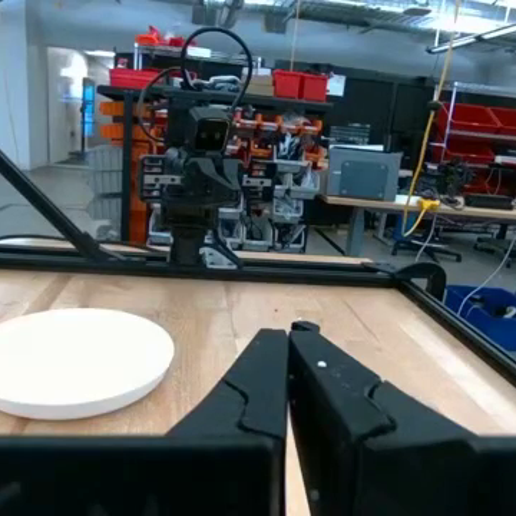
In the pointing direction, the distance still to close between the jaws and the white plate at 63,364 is 28 centimetres.
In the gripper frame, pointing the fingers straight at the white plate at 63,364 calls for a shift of 18 centimetres to the left and 19 centimetres down.
